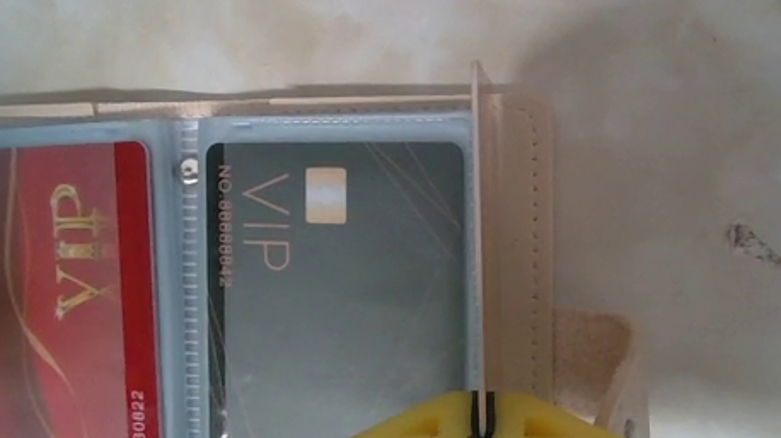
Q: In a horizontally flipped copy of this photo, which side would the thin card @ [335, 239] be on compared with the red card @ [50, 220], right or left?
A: left
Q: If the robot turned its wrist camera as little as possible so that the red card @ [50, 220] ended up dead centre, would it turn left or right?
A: left
